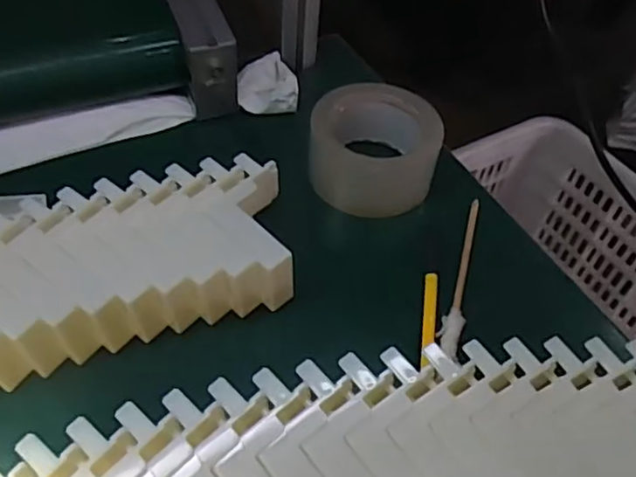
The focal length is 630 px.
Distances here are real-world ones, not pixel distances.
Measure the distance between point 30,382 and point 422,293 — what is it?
0.936 feet

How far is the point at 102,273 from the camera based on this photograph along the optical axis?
1.378ft

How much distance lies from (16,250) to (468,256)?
1.093ft

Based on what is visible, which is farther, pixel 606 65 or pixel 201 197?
pixel 606 65

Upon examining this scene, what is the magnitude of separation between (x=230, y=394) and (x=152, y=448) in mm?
51

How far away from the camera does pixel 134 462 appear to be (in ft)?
1.090

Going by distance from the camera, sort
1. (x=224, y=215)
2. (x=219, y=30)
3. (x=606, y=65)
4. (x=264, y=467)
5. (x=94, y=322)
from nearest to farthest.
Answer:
(x=264, y=467), (x=94, y=322), (x=224, y=215), (x=219, y=30), (x=606, y=65)

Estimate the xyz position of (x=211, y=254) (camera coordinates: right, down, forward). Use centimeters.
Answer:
(-7.3, 1.1, 42.8)

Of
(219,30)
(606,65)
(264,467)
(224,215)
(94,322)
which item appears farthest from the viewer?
(606,65)

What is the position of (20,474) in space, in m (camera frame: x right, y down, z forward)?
(-0.154, 0.123, 0.325)

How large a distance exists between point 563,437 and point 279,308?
0.211 metres

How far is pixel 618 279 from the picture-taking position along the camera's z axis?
869 millimetres

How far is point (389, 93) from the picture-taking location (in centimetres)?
54.7

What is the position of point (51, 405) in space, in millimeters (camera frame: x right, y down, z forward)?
(-187, 117, 438)

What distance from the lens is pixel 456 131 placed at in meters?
1.846

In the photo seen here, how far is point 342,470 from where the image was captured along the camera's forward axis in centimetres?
33.7

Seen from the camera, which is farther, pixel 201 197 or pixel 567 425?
pixel 201 197

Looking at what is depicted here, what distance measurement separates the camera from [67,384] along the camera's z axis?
43.7 cm

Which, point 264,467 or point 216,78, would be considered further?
point 216,78

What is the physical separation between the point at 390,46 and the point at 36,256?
1461mm

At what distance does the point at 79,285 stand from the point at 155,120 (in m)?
0.231

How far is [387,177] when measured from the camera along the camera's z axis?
52.2 cm

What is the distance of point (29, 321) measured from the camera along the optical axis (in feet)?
1.279
